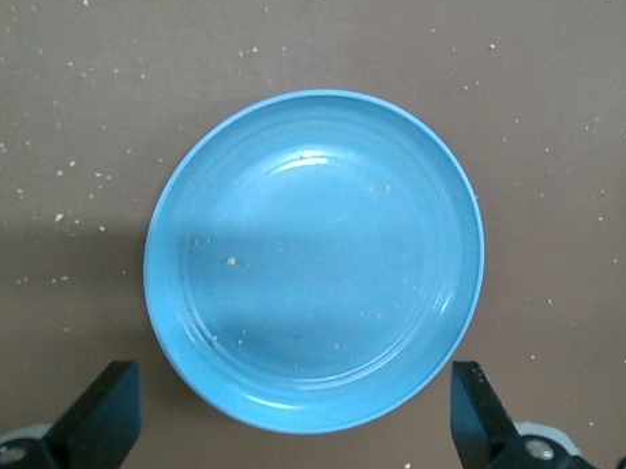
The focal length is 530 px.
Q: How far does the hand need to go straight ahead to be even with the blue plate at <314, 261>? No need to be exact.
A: The blue plate at <314, 261>: 15 cm.
